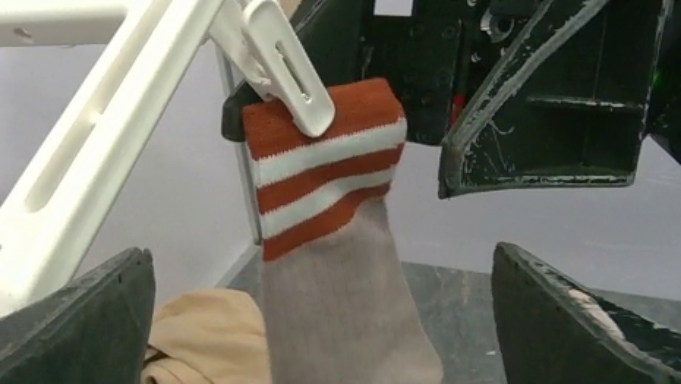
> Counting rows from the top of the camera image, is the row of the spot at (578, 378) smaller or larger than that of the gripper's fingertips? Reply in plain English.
The row number is larger for the spot at (578, 378).
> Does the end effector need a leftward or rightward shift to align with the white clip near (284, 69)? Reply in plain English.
To grasp the white clip near (284, 69), the jaws have to slide left.
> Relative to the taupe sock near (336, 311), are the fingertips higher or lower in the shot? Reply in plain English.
The fingertips are higher in the shot.
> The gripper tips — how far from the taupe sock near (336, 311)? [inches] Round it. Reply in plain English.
The distance separating the taupe sock near (336, 311) from the fingertips is 4 inches.
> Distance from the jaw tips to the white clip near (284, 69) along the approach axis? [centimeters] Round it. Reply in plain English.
The fingertips would draw even with the white clip near (284, 69) after a forward move of 7 centimeters.
